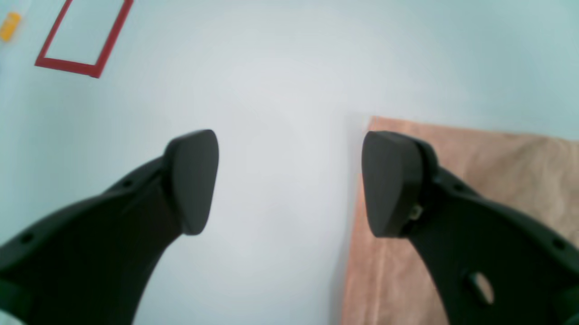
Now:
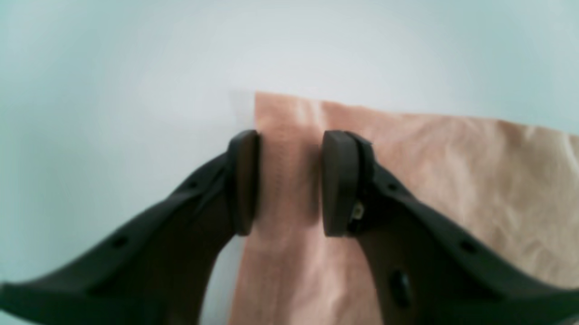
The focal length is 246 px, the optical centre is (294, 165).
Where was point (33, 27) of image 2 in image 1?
[215, 56]
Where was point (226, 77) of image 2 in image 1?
[360, 96]
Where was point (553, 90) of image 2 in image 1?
out of view
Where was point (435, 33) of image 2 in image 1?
[549, 60]
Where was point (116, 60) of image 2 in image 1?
[276, 81]
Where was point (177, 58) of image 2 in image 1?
[321, 81]
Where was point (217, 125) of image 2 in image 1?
[353, 133]
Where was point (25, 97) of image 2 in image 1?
[213, 107]
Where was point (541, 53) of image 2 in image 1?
out of view
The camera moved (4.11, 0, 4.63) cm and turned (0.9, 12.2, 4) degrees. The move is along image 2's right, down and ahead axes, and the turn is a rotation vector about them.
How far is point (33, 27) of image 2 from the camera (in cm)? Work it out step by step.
Match in image 1: (215, 56)
Lens distortion: too large to triangulate
Depth by eye: about 14.4 cm
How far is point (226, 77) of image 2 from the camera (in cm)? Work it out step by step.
Match in image 1: (360, 96)
Lens distortion: small
With the camera's turn undone = (360, 96) rotated by (-0.9, -12.2, -4) degrees = (301, 100)
Shift in x = 301 - 226 = 75 px
Pixels from centre = 301 - 294 = 7 px
Depth = (focal length * move right - pixels from centre * move ahead) / shift = (246 * 4.11 - 7 * 4.63) / 75 = (1011.06 - 32.41) / 75 = 978.65 / 75 = 13.0 cm
